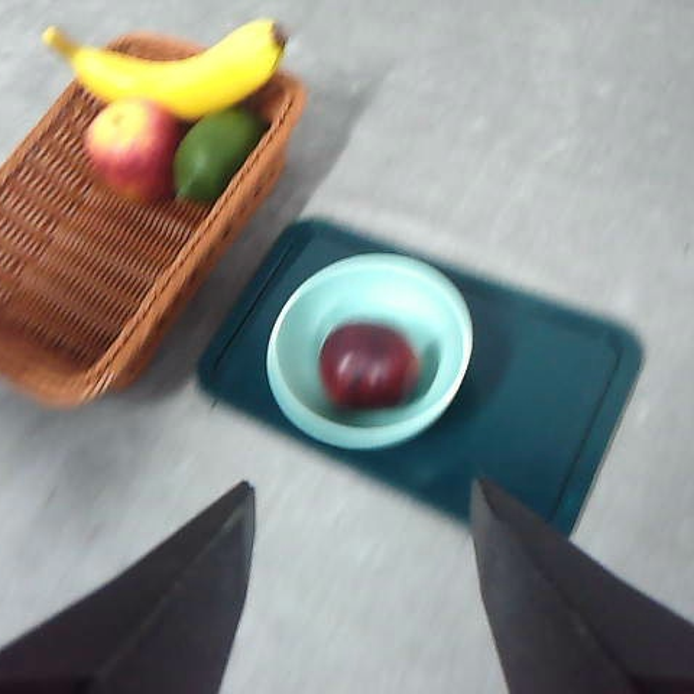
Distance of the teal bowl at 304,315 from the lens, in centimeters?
around 41.3 cm
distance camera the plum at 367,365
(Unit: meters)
around 0.377 m
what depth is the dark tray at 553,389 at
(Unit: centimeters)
around 41.2 cm
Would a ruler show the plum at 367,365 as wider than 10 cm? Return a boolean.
false
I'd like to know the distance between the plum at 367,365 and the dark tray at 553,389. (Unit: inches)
around 4.9 in
